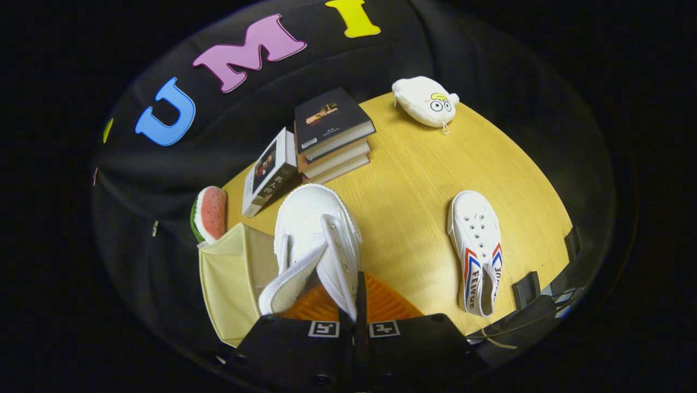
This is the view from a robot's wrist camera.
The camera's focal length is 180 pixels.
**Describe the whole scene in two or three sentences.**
A fisheye view shows a light wooden table with a stack of books, a white plush item with a cartoon face, and a white sneaker with red and blue stripes. A gripper with orange fingers holds another white shoe near a pale yellow box and a watermelon-like object. Behind the table hangs dark fabric with large colorful letters on it.

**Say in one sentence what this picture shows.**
A gripper holds a white shoe over a wooden table that also has another shoe, some books and a white plush item on it.

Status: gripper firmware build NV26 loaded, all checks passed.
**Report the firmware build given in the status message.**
The firmware build is NV26.

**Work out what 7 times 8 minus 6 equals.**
It equals 50.

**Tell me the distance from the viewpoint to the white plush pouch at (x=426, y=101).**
The white plush pouch at (x=426, y=101) sits about 35.7 cm away.

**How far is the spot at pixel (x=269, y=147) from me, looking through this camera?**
50.2 cm from the camera.

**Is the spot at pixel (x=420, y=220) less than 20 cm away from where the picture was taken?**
No.

